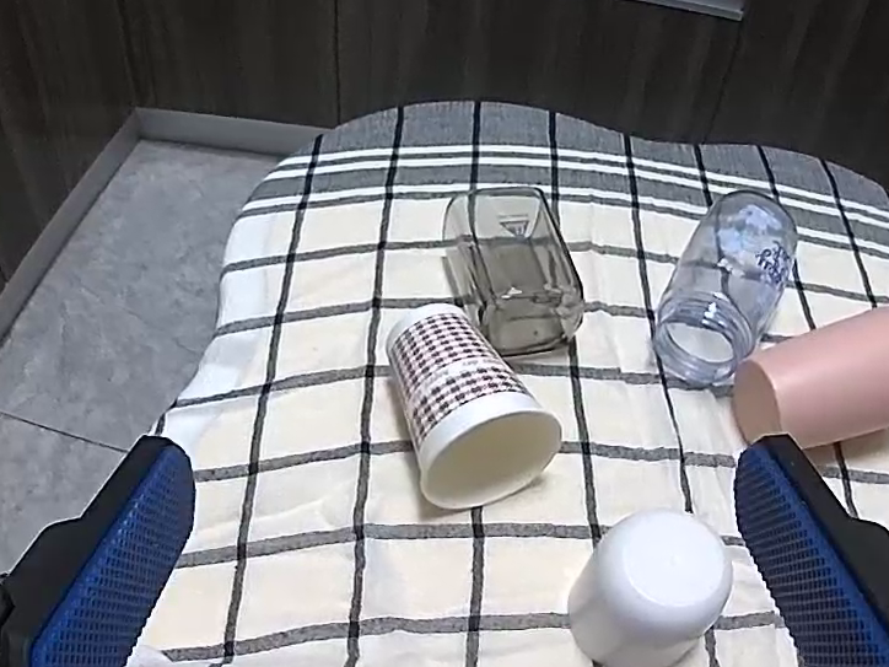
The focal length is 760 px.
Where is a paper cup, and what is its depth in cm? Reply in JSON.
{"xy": [483, 435], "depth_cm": 34.5}
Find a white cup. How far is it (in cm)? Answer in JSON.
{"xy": [653, 585], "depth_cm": 28.8}
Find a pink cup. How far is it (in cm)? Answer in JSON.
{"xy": [844, 380], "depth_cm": 38.1}
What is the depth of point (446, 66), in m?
1.137
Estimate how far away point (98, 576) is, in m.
0.076
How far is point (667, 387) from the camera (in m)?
0.447
